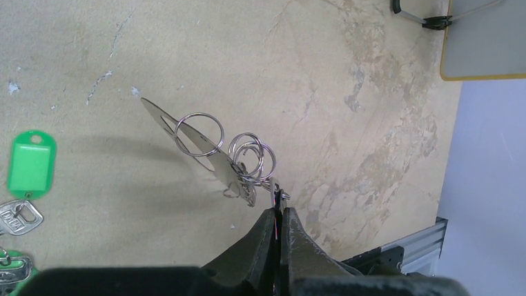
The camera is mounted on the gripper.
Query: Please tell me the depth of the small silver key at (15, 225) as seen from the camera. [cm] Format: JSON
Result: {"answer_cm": 20.3}
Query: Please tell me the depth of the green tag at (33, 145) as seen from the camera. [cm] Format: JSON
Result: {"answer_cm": 20.1}
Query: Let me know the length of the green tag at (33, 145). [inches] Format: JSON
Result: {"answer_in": 1.9}
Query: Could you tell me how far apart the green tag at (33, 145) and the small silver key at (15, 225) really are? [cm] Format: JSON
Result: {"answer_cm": 5.8}
